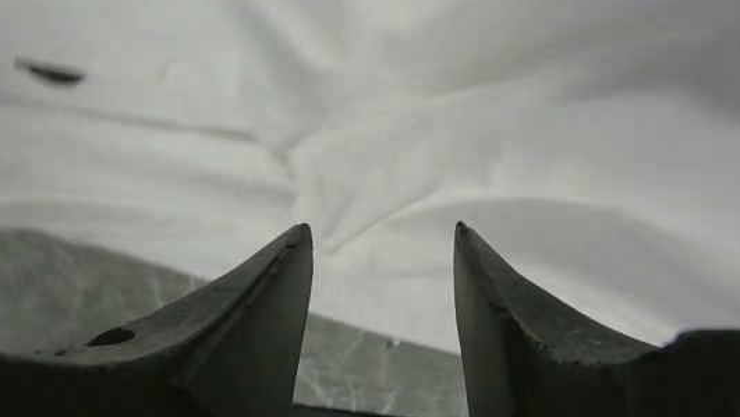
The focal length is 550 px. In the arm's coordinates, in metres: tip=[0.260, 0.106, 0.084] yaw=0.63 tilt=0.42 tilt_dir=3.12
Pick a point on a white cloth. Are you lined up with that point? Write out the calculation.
White cloth: at (560, 45)
Where the gripper would land: (454, 113)
Offset right in the image ~ 0.034 m
Offset up in the image ~ 0.031 m
Image right, in the arm's axes = (cos(yaw), sin(yaw)) = (cos(0.63), sin(0.63)) = (0.808, 0.589)
Image up, in the arm's axes = (-sin(yaw), cos(yaw)) = (-0.589, 0.808)
Move = offset right * image right + offset up * image up = 0.034 * (0.808, 0.589) + 0.031 * (-0.589, 0.808) = (0.009, 0.045) m
Target = tip + move = (0.260, 0.106) + (0.009, 0.045) = (0.269, 0.151) m
Distance to move = sqrt(0.009**2 + 0.045**2) = 0.046 m
Lined up (within 0.02 m)? 0.046 >= 0.02, so no
